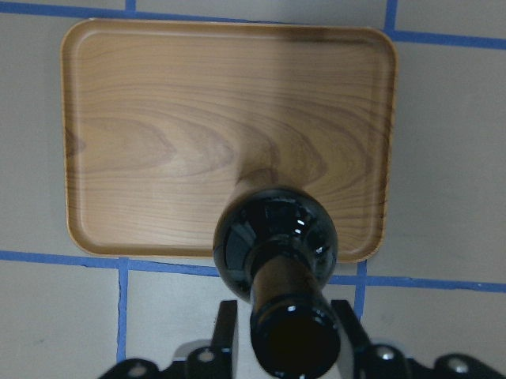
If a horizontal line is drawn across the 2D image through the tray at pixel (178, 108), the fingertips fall below it.
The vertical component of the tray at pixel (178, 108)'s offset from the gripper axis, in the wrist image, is 11.6 cm up.
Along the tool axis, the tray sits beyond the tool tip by 20.3 cm.
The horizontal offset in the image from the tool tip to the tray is 8.6 cm to the left.
